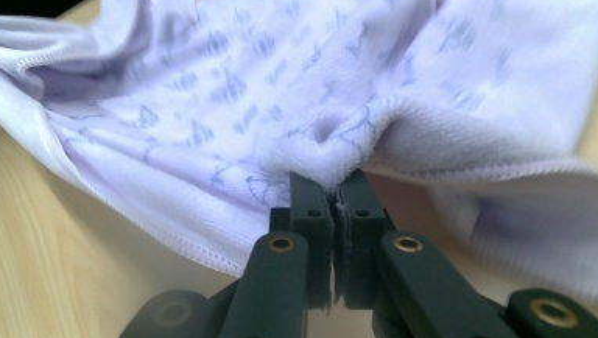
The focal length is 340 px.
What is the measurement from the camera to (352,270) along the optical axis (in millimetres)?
81

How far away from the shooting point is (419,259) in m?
0.067

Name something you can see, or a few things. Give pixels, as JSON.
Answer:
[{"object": "towel", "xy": [291, 100]}]

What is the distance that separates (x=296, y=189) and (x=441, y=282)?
45 mm

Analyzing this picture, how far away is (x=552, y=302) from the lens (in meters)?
0.057

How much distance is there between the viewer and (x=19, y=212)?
0.956 ft

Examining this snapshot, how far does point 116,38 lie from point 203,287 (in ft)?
0.714

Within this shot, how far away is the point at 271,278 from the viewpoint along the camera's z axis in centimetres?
6.0

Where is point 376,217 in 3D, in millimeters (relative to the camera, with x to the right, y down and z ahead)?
(18, 11, 80)

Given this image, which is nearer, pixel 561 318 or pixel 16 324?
pixel 561 318

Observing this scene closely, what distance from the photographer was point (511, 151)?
0.365 feet

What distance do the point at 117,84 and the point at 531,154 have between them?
11.53 inches

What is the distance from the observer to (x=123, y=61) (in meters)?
0.285

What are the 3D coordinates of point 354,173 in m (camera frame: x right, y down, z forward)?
(0.017, 0.001, 0.106)

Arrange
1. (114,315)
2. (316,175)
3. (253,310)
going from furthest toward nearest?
(114,315), (316,175), (253,310)

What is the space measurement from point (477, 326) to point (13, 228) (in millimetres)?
355

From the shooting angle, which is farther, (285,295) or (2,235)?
(2,235)

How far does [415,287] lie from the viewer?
59 mm
